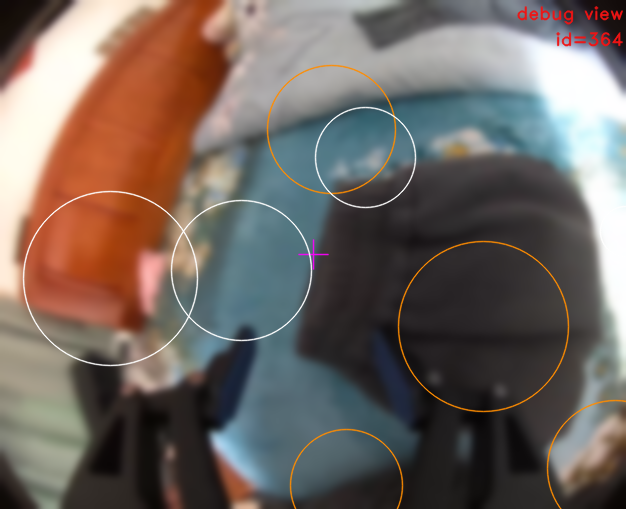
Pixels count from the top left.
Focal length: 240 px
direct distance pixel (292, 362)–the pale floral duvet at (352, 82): 38.1 centimetres
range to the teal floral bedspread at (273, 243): 34.5 centimetres
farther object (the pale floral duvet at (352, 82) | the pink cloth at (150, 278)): The pink cloth
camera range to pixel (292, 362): 27.9 centimetres
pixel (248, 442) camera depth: 30.7 centimetres
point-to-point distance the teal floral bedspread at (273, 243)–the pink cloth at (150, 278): 61.0 centimetres
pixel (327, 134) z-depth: 32.4 centimetres
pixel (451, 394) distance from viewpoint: 6.2 centimetres
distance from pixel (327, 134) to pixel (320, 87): 7.9 centimetres
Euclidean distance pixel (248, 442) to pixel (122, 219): 78.4 centimetres
